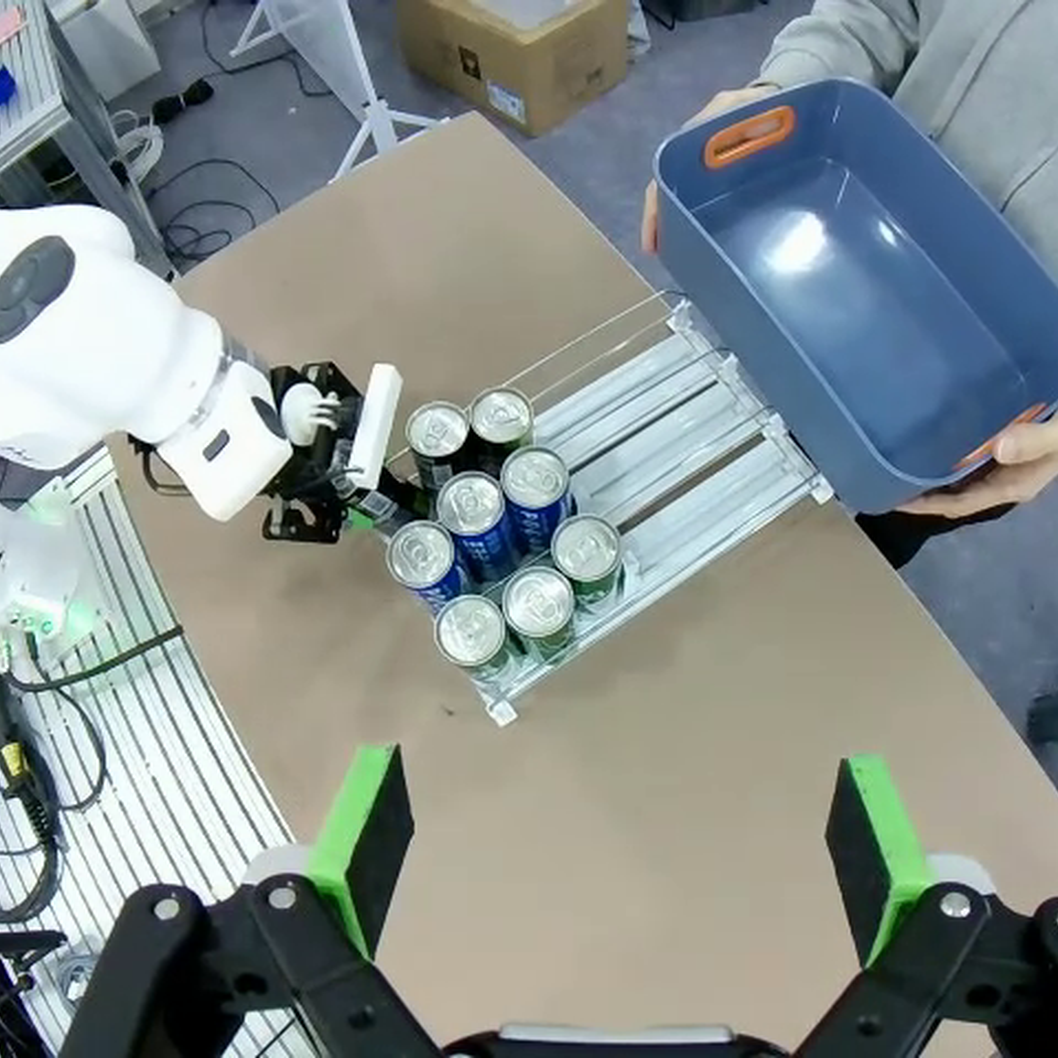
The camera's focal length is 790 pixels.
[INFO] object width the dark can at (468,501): 4.3 centimetres
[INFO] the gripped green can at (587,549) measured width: 4.8 centimetres
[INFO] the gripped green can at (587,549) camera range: 57.8 centimetres
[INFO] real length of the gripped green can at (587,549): 7.1 centimetres
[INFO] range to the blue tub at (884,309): 55.6 centimetres
